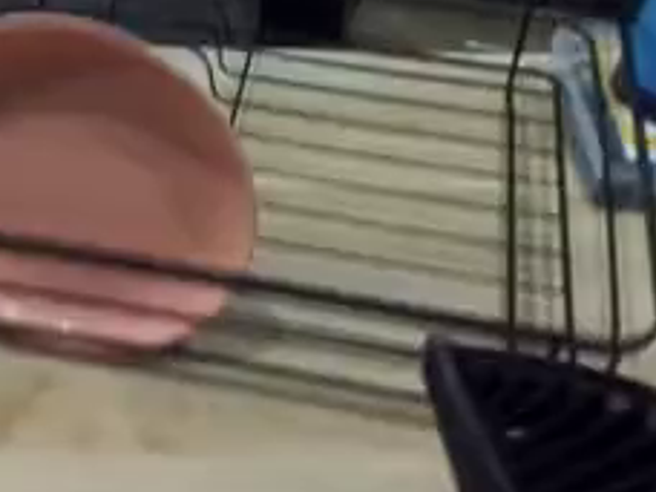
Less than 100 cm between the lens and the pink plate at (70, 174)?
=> Yep
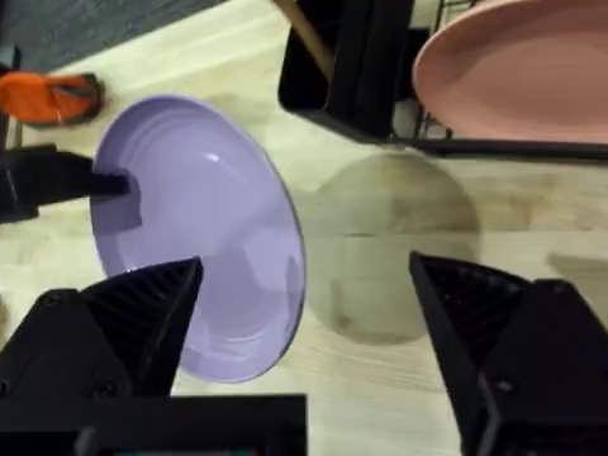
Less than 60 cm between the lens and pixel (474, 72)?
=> Yep
